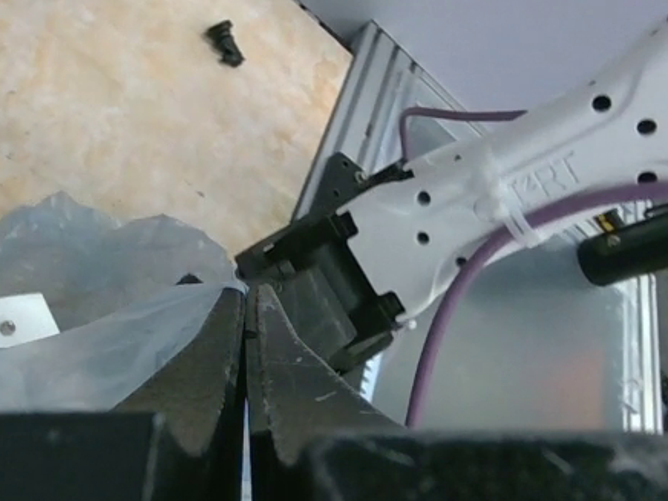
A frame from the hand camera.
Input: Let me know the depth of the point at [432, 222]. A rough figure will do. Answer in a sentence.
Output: From the lens, the point at [432, 222] is about 32 cm away.
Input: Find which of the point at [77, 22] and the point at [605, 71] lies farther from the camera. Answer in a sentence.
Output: For the point at [77, 22] versus the point at [605, 71], the deeper object is the point at [77, 22].
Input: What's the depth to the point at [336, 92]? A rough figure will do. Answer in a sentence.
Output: Along the camera's viewing axis, the point at [336, 92] is 70 cm out.
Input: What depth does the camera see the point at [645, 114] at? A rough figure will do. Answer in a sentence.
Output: Looking through the camera, the point at [645, 114] is about 27 cm away.
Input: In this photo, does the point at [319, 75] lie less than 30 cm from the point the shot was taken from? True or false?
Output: False.
